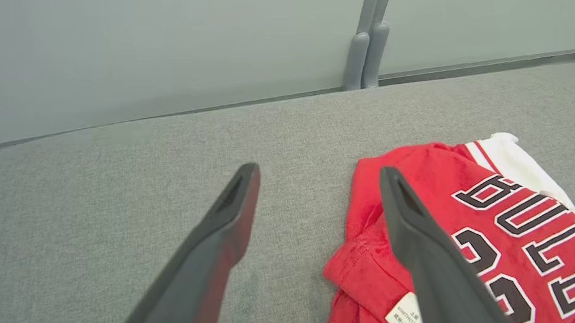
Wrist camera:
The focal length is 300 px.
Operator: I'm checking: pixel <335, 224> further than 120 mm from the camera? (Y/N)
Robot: Y
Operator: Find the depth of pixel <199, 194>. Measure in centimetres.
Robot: Maybe 27.8 cm.
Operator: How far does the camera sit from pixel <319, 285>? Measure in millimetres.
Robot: The depth is 237 mm.
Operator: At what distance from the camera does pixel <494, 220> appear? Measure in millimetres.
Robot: That's 244 mm.
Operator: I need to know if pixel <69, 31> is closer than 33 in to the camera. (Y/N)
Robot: Y
